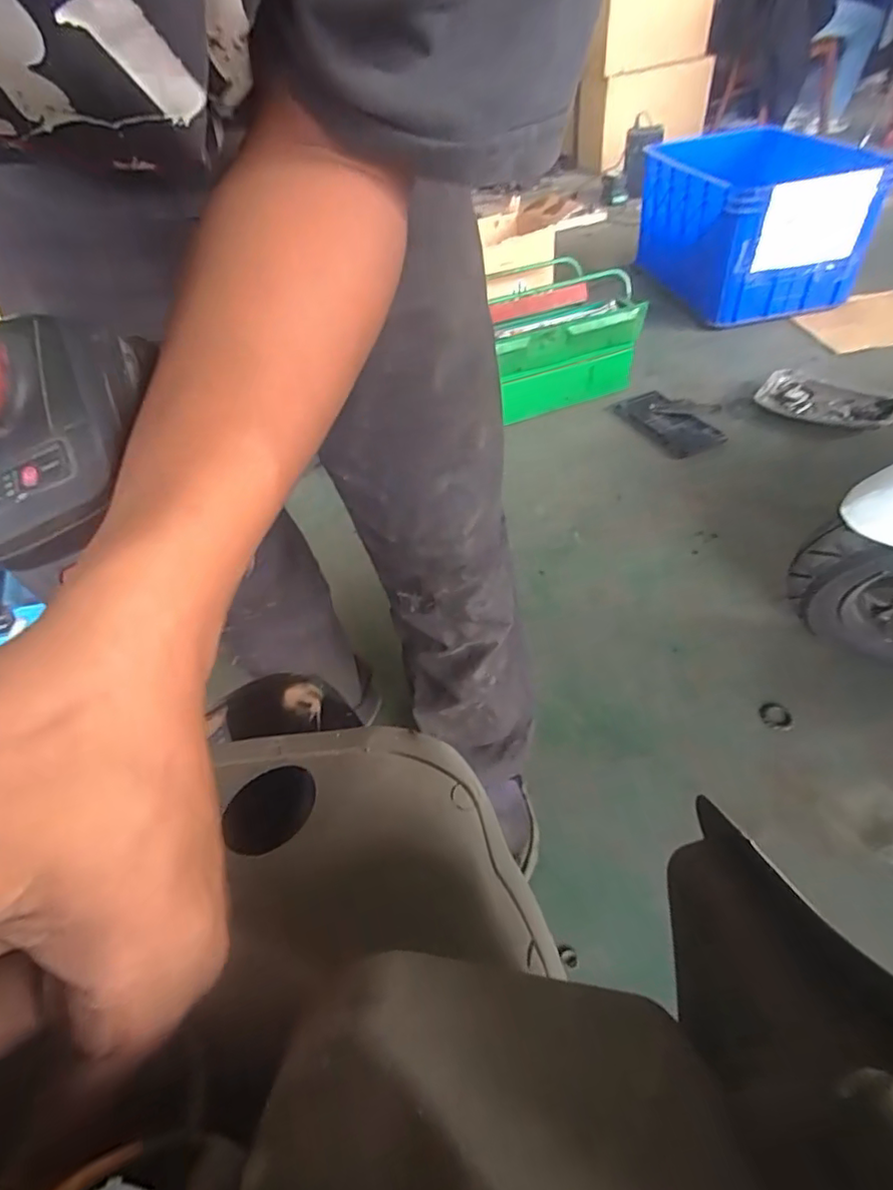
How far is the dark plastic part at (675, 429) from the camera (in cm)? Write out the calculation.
Edge pixels: (613, 406), (725, 440)
Actual size ≈ 29.2 cm
Size in the image = sqrt((725 - 613)^2 + (440 - 406)^2) = 117 px
Focal length ≈ 590 px
Distance = focal length * actual size / size in the image = 590 * 29.2 / 117 = 147.2 cm
